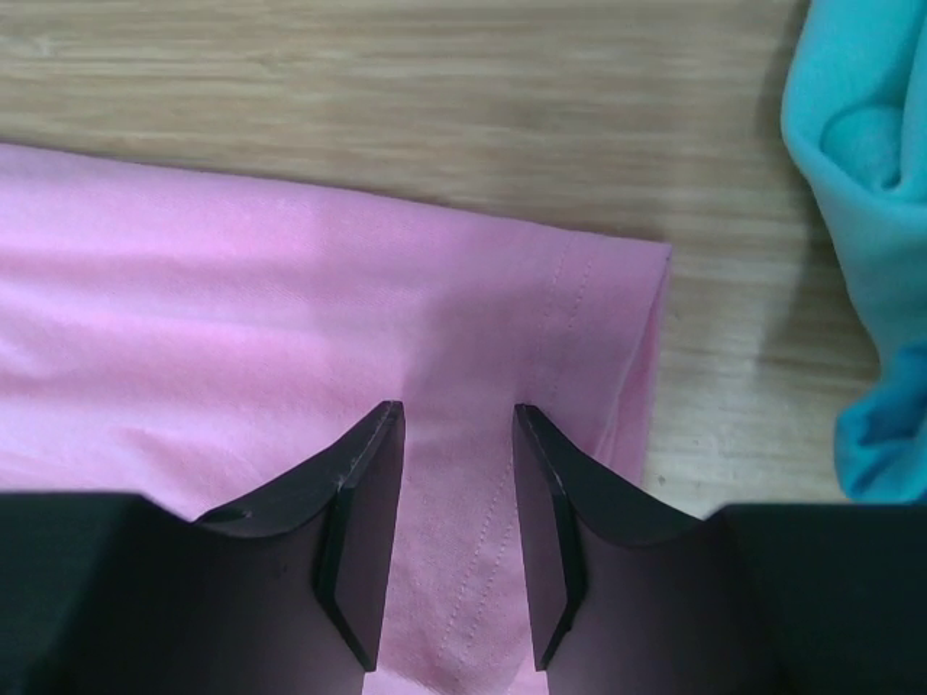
Question: Based on this wrist cam shot, is the pink cloth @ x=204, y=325 left of where the TCP is now?
Answer: yes

